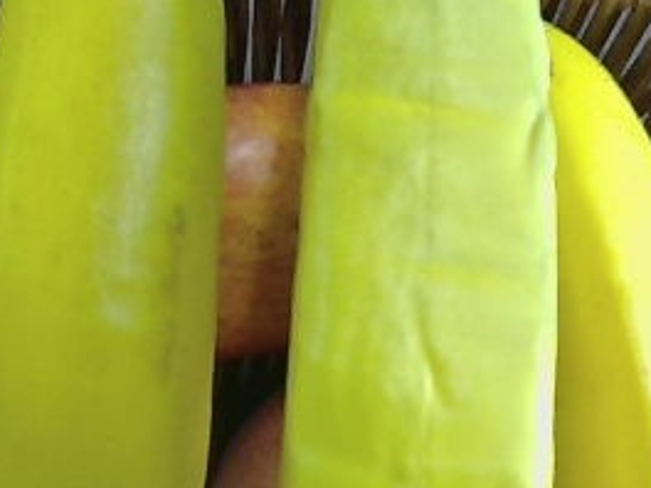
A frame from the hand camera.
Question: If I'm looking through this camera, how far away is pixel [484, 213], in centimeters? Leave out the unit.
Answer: 12.7

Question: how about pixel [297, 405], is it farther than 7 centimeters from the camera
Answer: yes

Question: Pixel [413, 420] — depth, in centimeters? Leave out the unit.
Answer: 12.3

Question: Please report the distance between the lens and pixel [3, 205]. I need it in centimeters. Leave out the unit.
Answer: 15.7

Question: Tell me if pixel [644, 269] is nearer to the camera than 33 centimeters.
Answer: yes

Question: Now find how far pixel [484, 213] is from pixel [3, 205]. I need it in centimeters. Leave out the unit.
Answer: 6.9

